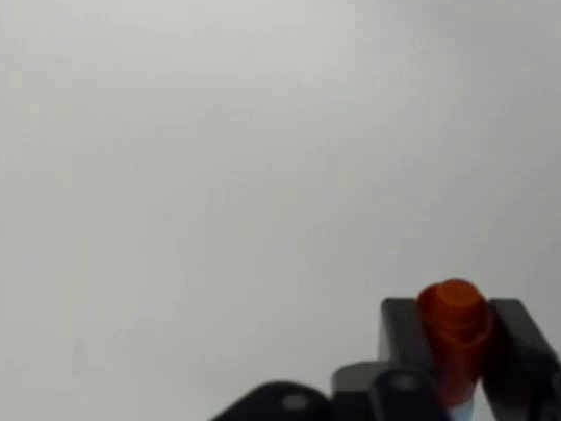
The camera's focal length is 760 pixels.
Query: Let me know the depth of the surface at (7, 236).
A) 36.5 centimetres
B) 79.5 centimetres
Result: A
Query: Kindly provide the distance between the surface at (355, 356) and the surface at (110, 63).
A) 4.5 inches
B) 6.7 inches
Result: B
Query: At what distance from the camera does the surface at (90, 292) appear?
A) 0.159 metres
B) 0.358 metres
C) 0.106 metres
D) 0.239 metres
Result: B
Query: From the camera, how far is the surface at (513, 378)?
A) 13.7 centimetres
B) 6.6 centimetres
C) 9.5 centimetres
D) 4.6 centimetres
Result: A
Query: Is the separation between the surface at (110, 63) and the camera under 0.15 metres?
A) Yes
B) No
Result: B
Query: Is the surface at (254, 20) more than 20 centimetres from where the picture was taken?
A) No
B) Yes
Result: B
